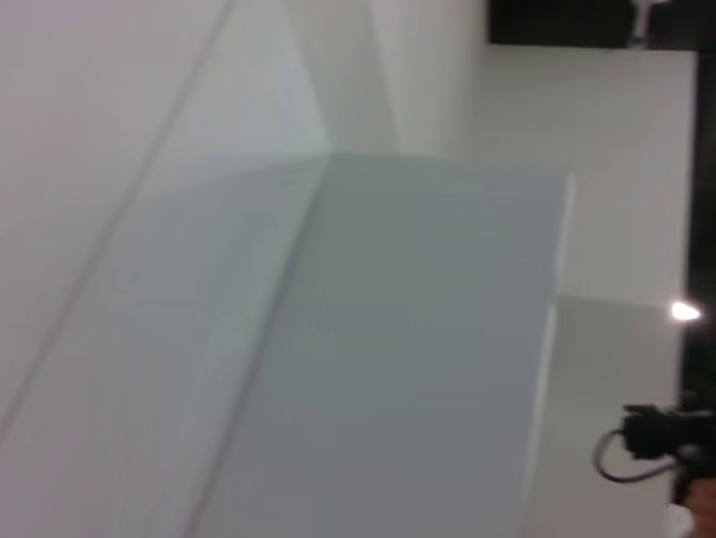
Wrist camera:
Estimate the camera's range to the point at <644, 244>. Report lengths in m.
2.20 metres
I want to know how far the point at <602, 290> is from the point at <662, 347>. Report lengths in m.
0.24 metres
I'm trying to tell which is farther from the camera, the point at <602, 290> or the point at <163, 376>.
the point at <602, 290>
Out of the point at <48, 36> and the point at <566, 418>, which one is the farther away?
the point at <566, 418>
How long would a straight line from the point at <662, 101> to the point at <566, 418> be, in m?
1.22 metres
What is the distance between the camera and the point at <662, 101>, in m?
2.49 metres
